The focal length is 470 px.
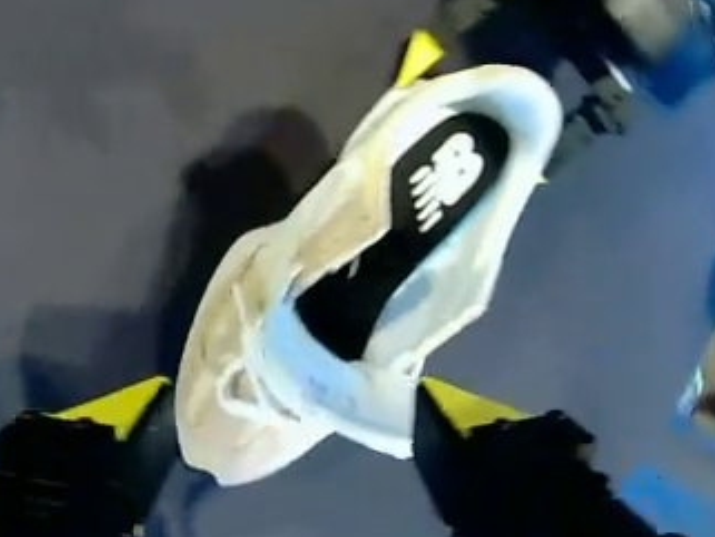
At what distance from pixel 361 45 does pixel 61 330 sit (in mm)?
282

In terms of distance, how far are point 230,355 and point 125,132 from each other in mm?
156

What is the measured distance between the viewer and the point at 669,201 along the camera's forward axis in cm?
37.8

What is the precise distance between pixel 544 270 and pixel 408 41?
0.199 meters

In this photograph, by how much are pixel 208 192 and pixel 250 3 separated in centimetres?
13.0

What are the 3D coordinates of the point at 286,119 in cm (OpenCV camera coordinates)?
(-4.5, -9.5, 28.6)

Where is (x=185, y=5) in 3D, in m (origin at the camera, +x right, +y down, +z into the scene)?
(-0.110, -0.171, 0.258)

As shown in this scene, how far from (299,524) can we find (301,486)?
0.039 m

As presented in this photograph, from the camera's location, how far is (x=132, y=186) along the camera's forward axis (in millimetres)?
269

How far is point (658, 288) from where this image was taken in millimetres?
387

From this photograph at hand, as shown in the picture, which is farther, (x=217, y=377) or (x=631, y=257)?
(x=631, y=257)

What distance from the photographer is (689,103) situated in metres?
0.375

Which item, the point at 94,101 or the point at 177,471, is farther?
the point at 177,471

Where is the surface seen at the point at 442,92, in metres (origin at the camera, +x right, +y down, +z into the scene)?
(0.044, -0.087, 0.223)

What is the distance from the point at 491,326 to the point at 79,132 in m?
0.319

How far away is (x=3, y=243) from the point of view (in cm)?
25.1

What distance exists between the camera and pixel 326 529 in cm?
33.7

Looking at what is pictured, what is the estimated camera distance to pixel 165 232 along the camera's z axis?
278 mm

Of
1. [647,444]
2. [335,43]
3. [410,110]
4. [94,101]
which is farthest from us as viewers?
[647,444]

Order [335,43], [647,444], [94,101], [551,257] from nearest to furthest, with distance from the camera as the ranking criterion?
[94,101]
[335,43]
[551,257]
[647,444]

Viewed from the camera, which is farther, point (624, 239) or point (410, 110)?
point (624, 239)

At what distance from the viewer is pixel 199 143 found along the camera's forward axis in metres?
0.275

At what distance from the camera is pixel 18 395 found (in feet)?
0.874
